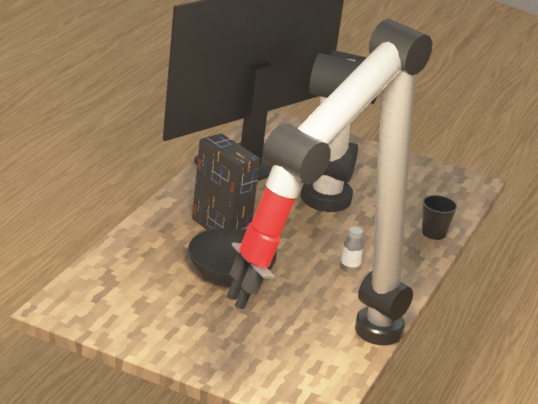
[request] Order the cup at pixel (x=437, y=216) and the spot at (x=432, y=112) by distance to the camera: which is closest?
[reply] cup at pixel (x=437, y=216)
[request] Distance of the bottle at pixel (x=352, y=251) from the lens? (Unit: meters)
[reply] 2.91
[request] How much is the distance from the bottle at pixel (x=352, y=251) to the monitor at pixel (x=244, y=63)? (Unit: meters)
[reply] 0.56
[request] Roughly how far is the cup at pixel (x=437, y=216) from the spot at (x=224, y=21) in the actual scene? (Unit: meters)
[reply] 0.67
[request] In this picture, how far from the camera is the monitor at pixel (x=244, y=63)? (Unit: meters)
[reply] 3.15
